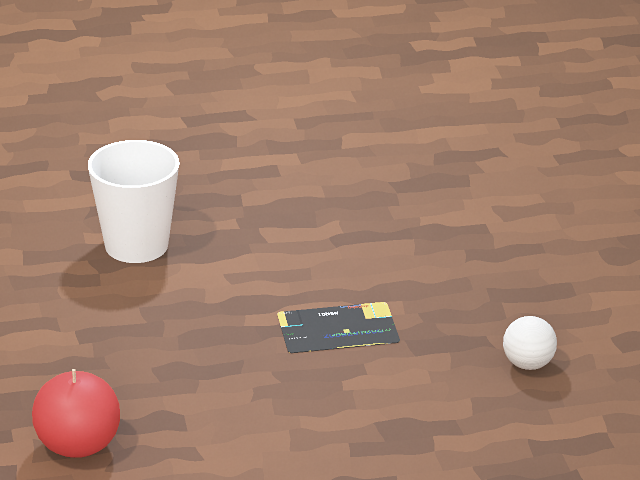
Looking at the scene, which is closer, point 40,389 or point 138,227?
point 40,389

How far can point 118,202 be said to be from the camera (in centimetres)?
188.3

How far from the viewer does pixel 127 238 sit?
1.906m

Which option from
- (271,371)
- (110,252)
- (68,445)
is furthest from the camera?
(110,252)

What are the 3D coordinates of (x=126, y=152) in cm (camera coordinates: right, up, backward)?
(-15.4, 6.9, -193.1)

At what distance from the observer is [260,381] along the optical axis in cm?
179.3

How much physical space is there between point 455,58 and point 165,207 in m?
0.415

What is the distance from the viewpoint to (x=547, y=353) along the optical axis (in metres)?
1.788

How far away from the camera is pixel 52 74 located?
2.174 meters

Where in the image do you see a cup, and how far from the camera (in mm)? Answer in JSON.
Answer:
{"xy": [134, 197], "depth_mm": 1878}

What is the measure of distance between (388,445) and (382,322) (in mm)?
151

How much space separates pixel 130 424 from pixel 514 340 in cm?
28.8

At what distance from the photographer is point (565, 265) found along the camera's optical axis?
1.925 m

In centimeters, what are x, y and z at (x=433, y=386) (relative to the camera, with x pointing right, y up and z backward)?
(8.3, -10.8, -179.0)

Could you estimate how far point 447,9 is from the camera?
7.498 feet

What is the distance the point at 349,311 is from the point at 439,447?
178mm

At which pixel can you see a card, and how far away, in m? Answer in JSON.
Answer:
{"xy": [338, 327], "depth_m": 1.850}

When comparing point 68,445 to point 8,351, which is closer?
point 68,445

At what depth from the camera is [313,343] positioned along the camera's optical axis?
1.832 meters
